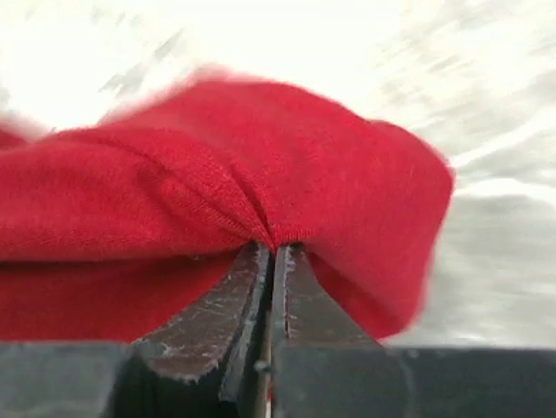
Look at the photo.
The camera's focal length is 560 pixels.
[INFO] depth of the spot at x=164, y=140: 5.7in
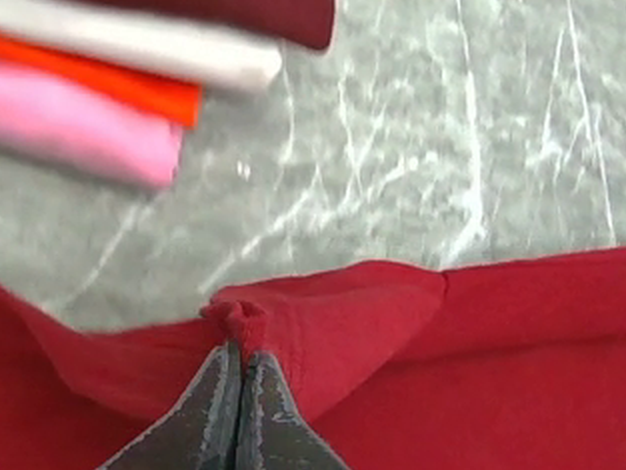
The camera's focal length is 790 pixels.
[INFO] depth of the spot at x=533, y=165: 19.2in
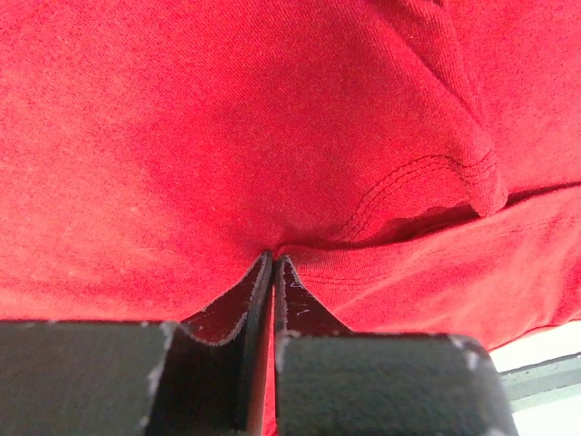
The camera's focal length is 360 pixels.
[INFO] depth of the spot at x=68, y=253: 5.0in
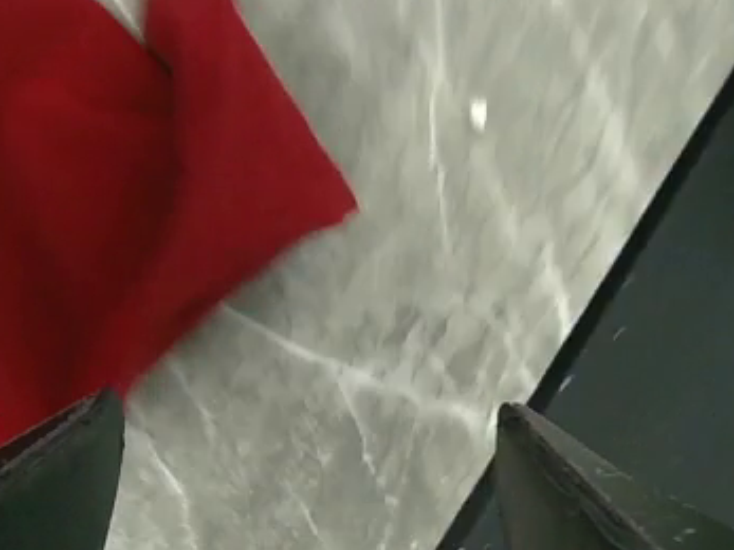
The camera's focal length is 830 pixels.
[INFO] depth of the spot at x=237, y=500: 9.0in
